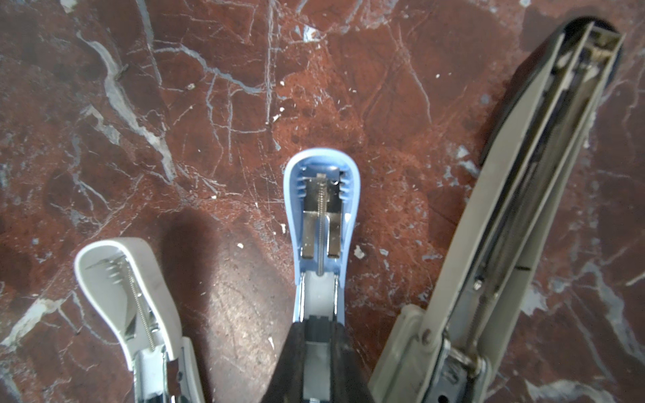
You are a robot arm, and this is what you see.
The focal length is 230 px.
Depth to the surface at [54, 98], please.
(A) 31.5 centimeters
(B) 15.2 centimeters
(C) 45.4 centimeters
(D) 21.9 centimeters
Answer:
(B)
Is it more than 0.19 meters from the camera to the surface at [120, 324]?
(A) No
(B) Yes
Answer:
(A)
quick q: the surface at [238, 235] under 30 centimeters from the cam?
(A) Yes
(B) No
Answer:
(A)
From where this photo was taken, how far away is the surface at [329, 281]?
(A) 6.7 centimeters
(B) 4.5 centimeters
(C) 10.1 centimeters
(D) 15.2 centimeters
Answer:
(C)
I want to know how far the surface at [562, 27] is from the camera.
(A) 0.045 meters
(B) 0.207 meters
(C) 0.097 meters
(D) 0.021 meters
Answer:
(C)
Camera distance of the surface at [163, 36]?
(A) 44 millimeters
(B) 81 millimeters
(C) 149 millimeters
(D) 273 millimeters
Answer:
(C)
